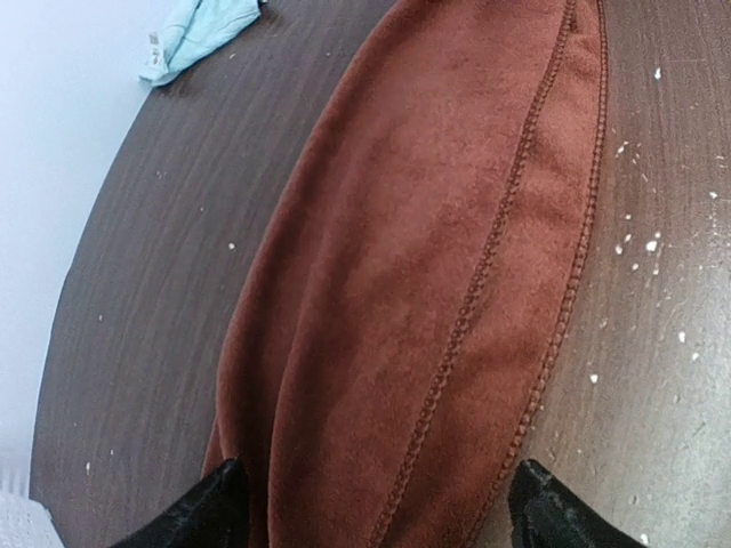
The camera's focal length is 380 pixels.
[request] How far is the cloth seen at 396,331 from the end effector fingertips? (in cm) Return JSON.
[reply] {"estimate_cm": 8.0}
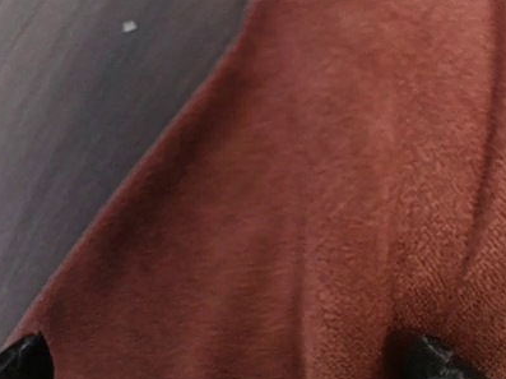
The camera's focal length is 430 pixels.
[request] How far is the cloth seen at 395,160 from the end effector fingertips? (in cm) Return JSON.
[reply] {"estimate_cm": 6.3}
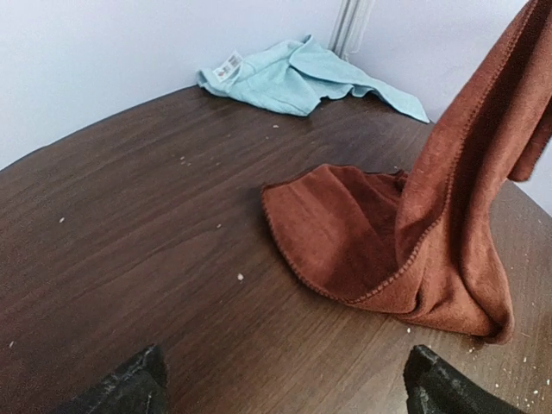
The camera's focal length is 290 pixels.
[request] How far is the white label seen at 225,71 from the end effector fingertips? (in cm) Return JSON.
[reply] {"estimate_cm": 40.6}
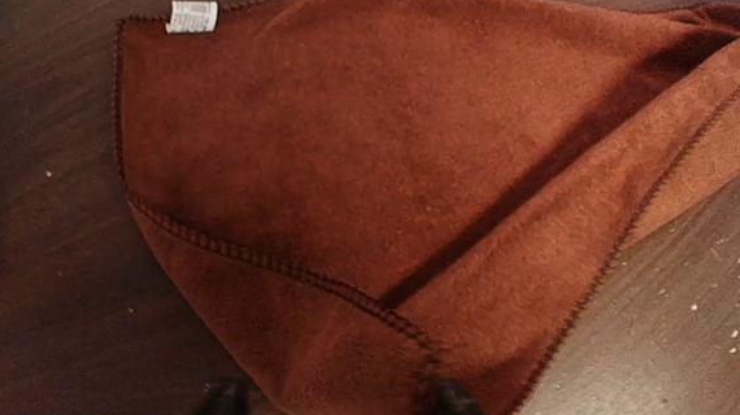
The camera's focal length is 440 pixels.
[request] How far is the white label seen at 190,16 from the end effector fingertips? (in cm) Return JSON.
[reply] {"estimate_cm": 20.6}
